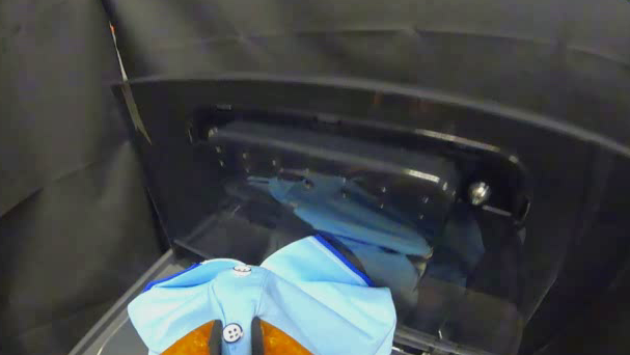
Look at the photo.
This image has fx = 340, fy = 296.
- What's the z-distance of the spot at (6, 225) from the camera (cm)?
- The z-distance from the camera to the spot at (6, 225) is 48.7 cm.
- From this vantage point, how far off is the spot at (264, 41) (cm)?
- From where the picture was taken, the spot at (264, 41) is about 62.9 cm away.
- Need depth of the spot at (477, 62) from the camera. Use cm.
- The depth of the spot at (477, 62) is 58.2 cm.
- Which is nearer in depth, the spot at (190, 349) or the spot at (23, 325)?
- In this photo, of the spot at (190, 349) and the spot at (23, 325), the one closer to the camera is the spot at (190, 349).
